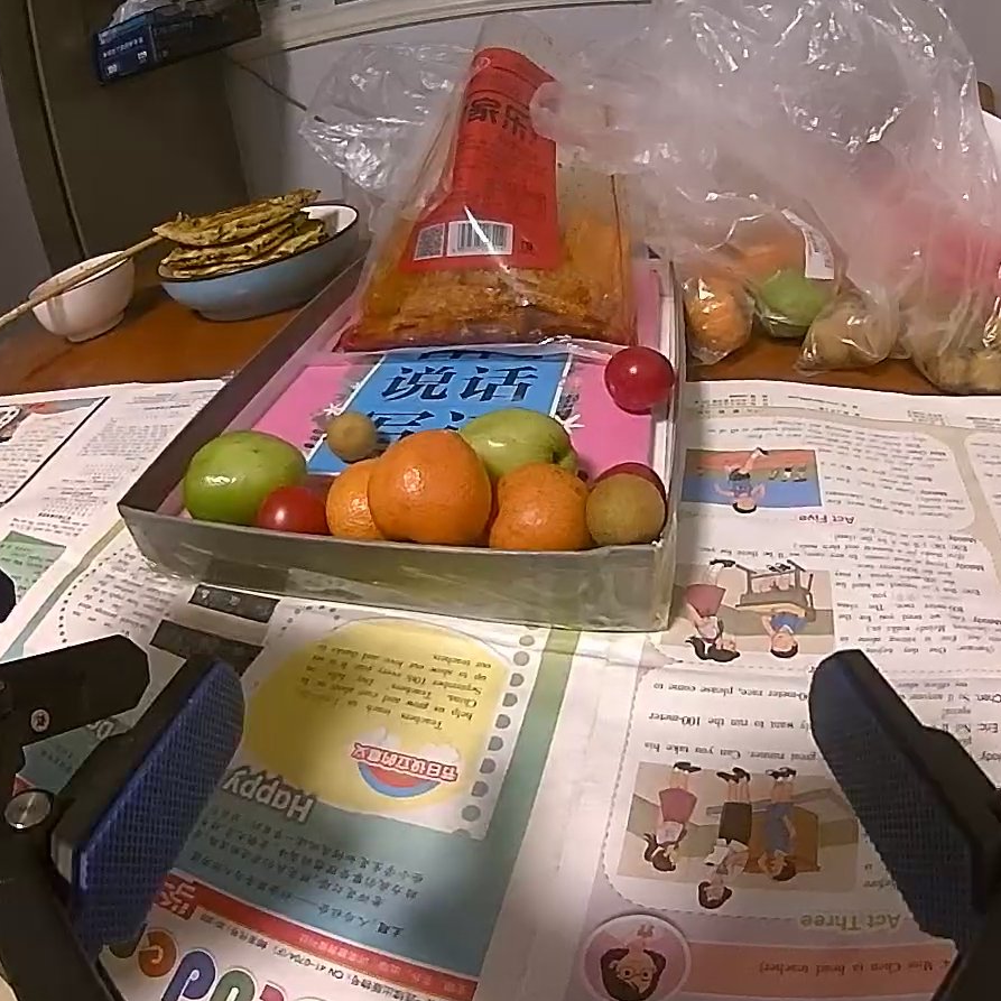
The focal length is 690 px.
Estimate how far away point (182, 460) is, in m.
0.30
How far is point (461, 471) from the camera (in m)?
0.22
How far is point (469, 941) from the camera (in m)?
0.15
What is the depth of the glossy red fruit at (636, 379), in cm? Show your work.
Actual size ≈ 3.2 cm
Endpoints: (611, 396), (667, 359)
Size in pixels = √((667 − 611)² + (396 − 359)²) = 67 px
Depth = focal length × actual size ÷ size in pixels = 690 × 3.2 ÷ 67 = 33.0 cm
